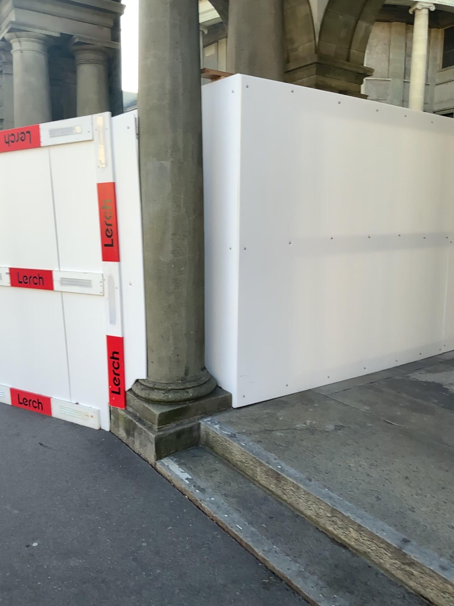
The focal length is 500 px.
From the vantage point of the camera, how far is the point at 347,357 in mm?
3945

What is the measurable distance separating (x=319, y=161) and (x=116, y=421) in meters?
2.27

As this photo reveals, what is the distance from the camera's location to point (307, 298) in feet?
11.6

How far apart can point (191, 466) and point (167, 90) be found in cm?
219

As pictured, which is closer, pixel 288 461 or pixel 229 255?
pixel 288 461

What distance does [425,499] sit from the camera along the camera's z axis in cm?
230

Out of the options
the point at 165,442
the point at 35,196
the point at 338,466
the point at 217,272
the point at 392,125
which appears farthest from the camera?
the point at 392,125

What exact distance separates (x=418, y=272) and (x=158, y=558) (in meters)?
3.21

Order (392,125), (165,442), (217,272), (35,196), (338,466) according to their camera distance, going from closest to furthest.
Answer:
(338,466) → (165,442) → (217,272) → (35,196) → (392,125)

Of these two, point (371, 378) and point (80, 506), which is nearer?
point (80, 506)

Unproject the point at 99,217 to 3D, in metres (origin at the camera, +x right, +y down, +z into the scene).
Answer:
(-0.83, -0.51, 3.27)

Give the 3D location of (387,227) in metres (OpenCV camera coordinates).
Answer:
(1.29, -0.55, 4.01)

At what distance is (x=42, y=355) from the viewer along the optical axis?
391 centimetres

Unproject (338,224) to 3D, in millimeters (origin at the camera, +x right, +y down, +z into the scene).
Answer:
(813, -518, 3645)

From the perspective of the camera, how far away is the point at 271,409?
11.0ft

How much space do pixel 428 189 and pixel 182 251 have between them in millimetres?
2404

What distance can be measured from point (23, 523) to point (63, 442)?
2.87 feet

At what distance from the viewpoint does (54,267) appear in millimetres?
3666

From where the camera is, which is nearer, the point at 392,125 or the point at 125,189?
the point at 125,189

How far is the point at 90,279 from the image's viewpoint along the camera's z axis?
3.44 m

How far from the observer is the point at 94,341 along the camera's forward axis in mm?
3516

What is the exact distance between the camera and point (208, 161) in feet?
11.0

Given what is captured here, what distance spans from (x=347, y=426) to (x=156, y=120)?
2.17m
